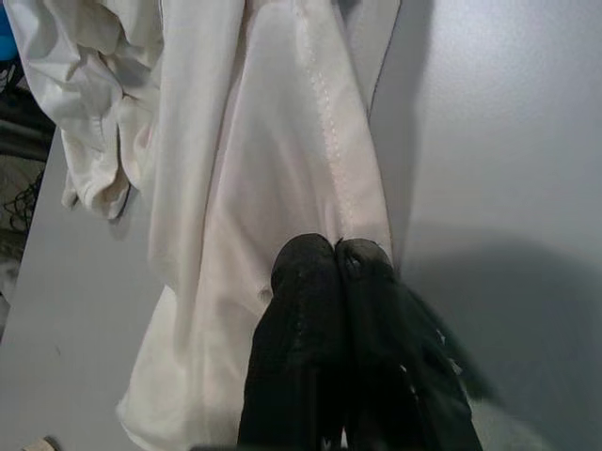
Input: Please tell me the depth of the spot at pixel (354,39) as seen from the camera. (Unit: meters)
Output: approximately 0.101m
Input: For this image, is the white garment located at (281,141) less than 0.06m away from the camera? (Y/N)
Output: N
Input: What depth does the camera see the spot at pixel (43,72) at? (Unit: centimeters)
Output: approximately 23.2cm
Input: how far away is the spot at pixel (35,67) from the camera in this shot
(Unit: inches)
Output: approximately 9.2in
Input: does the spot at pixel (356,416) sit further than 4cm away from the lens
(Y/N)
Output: Y
